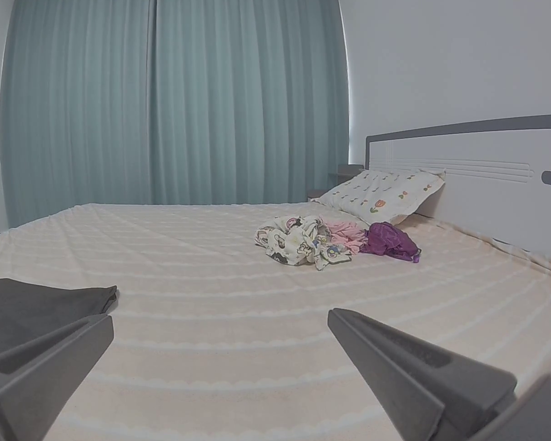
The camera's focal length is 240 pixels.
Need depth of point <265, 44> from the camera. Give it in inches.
It's 63 in away.
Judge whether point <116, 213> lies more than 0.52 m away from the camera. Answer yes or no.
Yes.
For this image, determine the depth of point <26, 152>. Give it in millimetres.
About 1327 mm.
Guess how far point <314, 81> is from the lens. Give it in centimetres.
That's 176 cm.
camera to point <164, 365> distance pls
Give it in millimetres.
Close to 283 mm.
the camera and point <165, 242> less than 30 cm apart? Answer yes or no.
No.
